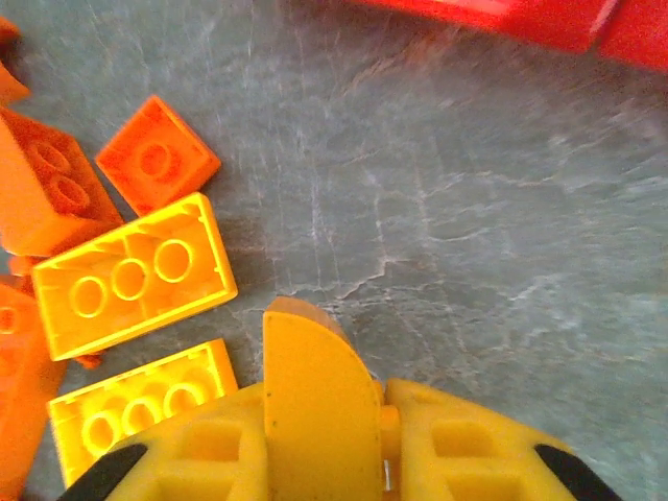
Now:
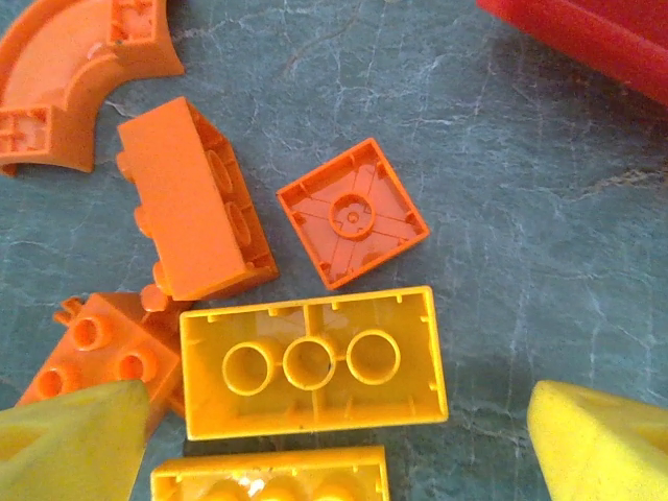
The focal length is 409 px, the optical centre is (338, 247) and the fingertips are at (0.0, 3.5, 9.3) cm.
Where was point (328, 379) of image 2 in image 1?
[145, 287]
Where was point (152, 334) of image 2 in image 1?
[24, 292]
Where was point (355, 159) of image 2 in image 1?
[148, 116]
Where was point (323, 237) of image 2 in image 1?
[139, 185]
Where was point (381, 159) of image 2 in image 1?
[163, 110]
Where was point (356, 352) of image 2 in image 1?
[161, 260]
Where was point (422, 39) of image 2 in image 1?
[198, 7]
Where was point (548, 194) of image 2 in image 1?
[317, 100]
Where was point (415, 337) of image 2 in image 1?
[201, 236]
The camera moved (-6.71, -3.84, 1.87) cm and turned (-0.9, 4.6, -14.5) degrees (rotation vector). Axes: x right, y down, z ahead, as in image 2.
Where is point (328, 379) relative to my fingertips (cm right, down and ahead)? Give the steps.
Same point in image 1: (145, 287)
Lens distortion: small
Corrected for the turn = (145, 287) rotated by (0.9, -4.6, 14.5) degrees = (100, 226)
Parallax in x = 100 - 328 = -228 px
Pixels from centre = 100 - 338 = -238 px
Depth = (focal length × move right - pixels from centre × move ahead) / parallax = (409 × (-6.71) - (-238) × 1.87) / (-228) = (-2744.39 - (-445.06)) / (-228) = -2299.33 / (-228) = 10.1 cm
Right of the camera = (x - centre x) × depth / focal length = (328 - 338) × 10.1 / 409 = -0.2 cm
Down from the camera = (y - centre y) × depth / focal length = (379 - 247) × 10.1 / 409 = 3.3 cm
Offset = (right, down, depth) - fingertips = (-0.2, 3.3, 10.1) - (0.0, 3.5, 9.3) = (-0.2, -0.2, 0.8) cm
Would closing now pinch that exact spot? maybe
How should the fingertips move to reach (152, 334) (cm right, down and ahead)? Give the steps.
Same point in image 1: (24, 292)
Lens distortion: small
Corrected for the turn = (24, 292) rotated by (0.9, -4.6, 14.5) degrees = (-32, 199)
Parallax in x = -32 - 152 = -184 px
Pixels from centre = -32 - 338 = -370 px
Depth = (focal length × move right - pixels from centre × move ahead) / parallax = (409 × (-6.71) - (-370) × 1.87) / (-184) = (-2744.39 - (-691.9)) / (-184) = -2052.49 / (-184) = 11.2 cm
Right of the camera = (x - centre x) × depth / focal length = (152 - 338) × 11.2 / 409 = -5.1 cm
Down from the camera = (y - centre y) × depth / focal length = (334 - 247) × 11.2 / 409 = 2.4 cm
Offset = (right, down, depth) - fingertips = (-5.1, 2.4, 11.2) - (0.0, 3.5, 9.3) = (-5.1, -1.1, 1.9) cm
Would closing now pinch that exact spot? no
